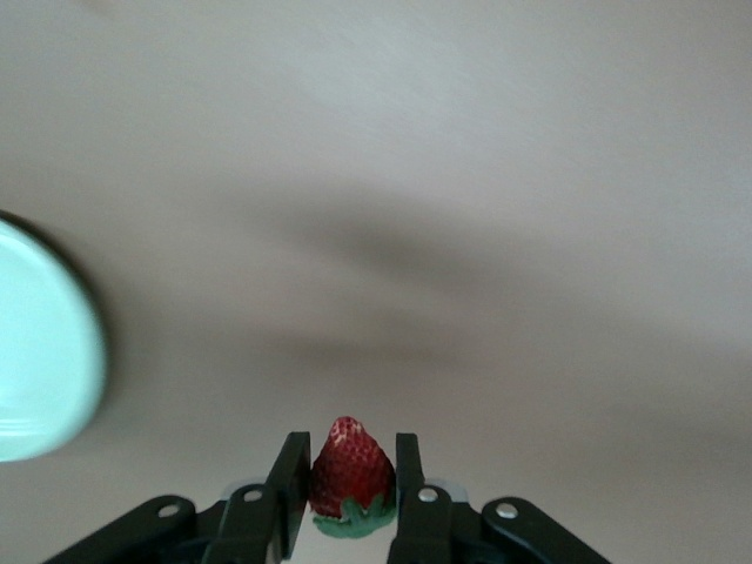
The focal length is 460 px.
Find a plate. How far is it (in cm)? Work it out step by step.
Location: (37, 341)
Opposite edges: (55, 248), (55, 449)
Apparent size = 449 − 248 = 201 px
Actual size ≈ 15.0 cm
Distance = focal length × actual size ÷ apparent size = 460 × 15.0 ÷ 201 = 34.3 cm
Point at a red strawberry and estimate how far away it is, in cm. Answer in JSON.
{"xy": [350, 469], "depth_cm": 14.9}
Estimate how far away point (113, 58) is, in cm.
28.0
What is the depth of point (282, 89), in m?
0.282
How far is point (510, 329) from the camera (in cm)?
32.2
